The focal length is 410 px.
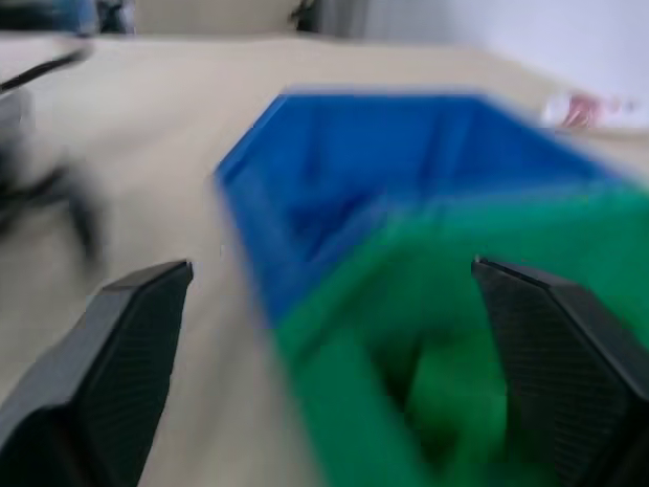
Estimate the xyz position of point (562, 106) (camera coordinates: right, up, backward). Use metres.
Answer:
(0.271, 0.156, -0.472)

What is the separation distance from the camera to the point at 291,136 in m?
0.239

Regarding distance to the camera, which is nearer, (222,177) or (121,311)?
(121,311)

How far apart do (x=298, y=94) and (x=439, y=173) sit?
0.121m

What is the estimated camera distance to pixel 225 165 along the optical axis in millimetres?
223

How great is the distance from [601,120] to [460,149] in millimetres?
298

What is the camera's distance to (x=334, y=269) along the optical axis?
5.41 inches

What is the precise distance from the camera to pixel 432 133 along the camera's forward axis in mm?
275

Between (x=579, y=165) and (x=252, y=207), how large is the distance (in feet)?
0.545

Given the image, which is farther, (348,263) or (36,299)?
(36,299)

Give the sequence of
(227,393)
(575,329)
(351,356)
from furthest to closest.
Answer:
(227,393) > (351,356) > (575,329)

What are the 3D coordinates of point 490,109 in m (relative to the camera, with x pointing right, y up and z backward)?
(0.107, 0.086, -0.267)

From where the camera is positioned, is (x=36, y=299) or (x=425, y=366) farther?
(x=36, y=299)

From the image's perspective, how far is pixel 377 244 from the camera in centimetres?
12.9

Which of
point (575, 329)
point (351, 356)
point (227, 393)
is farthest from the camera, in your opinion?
point (227, 393)

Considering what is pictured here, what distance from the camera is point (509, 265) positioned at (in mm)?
90

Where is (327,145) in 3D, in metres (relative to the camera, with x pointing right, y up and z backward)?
(0.001, 0.060, -0.253)

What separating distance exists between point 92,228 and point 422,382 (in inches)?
6.91

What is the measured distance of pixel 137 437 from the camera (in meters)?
0.066

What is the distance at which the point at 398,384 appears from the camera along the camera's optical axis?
0.150 metres

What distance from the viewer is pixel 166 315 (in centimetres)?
8.2

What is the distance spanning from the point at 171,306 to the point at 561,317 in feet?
0.239

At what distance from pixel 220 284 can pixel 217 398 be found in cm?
6.9
